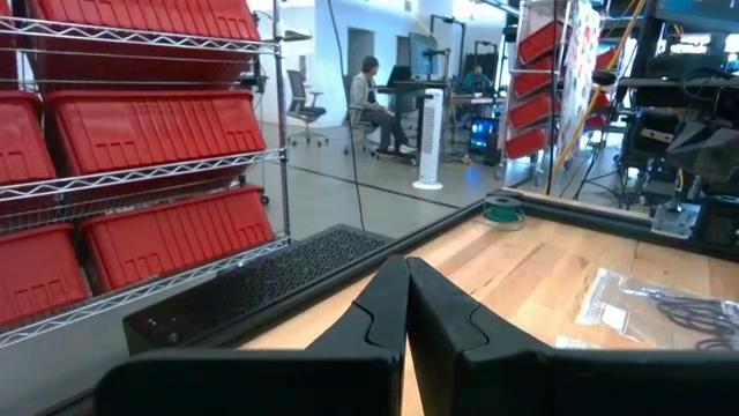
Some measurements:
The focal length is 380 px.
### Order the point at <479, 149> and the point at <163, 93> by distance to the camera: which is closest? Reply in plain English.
the point at <163, 93>

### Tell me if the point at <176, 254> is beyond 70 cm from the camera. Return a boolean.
true

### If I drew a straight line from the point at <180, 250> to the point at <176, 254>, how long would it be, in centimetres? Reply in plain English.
My estimate is 2.0 cm.

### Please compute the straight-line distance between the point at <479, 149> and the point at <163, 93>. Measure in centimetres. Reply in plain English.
Close to 394.5 cm.

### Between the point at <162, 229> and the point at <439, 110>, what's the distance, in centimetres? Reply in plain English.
Roughly 297.6 cm in a straight line.

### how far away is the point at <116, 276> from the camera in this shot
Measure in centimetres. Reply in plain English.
Close to 103.1 cm.

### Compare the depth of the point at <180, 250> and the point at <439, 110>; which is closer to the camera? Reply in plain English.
The point at <180, 250> is closer.

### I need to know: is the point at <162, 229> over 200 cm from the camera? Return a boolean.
false

